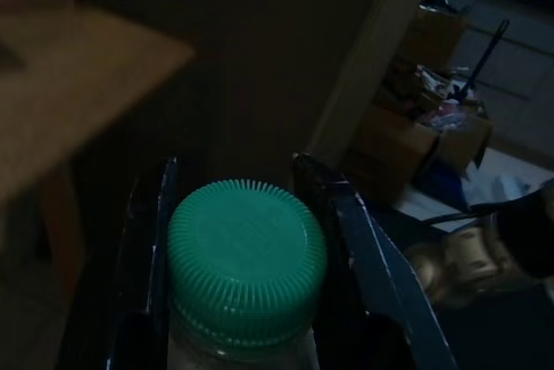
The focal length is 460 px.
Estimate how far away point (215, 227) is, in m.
0.080
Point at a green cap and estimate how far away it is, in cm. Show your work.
Pixel: (247, 257)
Opposite edges: (247, 180), (247, 355)
Apparent span = 355 - 180 = 175 px
Actual span ~ 3.0 cm
Depth = focal length * actual span / apparent span = 460 * 3.0 / 175 = 7.9 cm
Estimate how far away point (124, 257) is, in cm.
7.5
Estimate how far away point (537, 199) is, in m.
0.335
